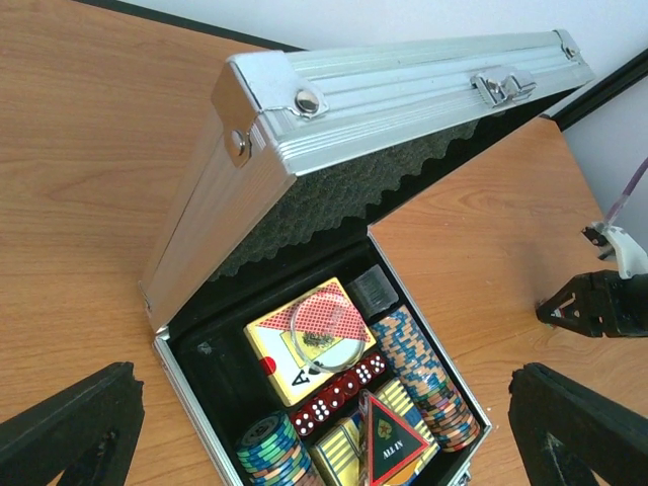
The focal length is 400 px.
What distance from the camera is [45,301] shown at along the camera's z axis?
0.259m

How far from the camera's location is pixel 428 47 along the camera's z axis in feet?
0.438

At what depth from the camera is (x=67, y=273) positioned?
0.891 feet

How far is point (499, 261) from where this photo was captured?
0.497 meters

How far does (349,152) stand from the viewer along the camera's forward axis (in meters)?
0.098

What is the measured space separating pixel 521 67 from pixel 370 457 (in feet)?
0.819

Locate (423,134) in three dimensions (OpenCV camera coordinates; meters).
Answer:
(0.030, -0.032, 0.115)

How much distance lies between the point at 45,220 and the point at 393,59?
10.75 inches

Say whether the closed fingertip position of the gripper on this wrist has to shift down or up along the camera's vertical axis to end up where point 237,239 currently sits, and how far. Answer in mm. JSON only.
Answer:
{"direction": "up", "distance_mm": 36}

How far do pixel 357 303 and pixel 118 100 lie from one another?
273 millimetres

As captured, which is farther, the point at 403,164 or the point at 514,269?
the point at 514,269

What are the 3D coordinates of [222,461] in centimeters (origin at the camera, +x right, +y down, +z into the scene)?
(-6.0, 13.1, 23.8)

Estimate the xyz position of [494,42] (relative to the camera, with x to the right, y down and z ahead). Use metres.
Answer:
(0.070, -0.081, 0.158)

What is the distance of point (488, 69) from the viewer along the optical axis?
0.479ft

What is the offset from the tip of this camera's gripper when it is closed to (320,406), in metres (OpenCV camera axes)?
(-0.002, 0.085, 0.198)

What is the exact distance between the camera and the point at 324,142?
0.095 m

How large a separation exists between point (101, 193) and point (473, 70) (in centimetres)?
27.9

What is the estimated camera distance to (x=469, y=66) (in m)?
0.142

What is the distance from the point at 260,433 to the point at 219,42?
392 millimetres

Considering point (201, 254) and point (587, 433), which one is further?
point (201, 254)

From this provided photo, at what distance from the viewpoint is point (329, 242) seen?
0.333m

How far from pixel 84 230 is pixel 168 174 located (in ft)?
0.270

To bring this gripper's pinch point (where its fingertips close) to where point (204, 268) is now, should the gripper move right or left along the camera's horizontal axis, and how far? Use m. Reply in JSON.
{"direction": "left", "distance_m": 0.046}

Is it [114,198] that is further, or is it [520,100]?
[114,198]

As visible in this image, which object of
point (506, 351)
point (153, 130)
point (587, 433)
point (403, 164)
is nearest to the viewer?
point (587, 433)

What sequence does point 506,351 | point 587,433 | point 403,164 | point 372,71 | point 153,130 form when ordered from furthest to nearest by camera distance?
point 506,351
point 153,130
point 403,164
point 372,71
point 587,433

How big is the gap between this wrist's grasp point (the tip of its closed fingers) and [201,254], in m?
0.076
